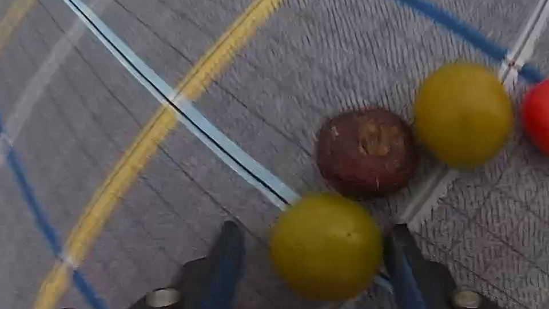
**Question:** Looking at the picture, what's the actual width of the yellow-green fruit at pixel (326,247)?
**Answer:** 3.4 centimeters or so.

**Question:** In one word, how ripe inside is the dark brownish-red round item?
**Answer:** Unknown

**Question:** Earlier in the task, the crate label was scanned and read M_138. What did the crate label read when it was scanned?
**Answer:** The crate label read M_138.

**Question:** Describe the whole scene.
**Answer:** Several small round items, two yellow-green, one dark brownish-red and one bright red at the right edge, rest on a grey cloth with yellow, blue and white stripes. Two dark gripper fingers reach in from the bottom, with one of the yellow-green items between or just beyond their tips.

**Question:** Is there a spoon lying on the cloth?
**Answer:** No, there is no spoon in view.

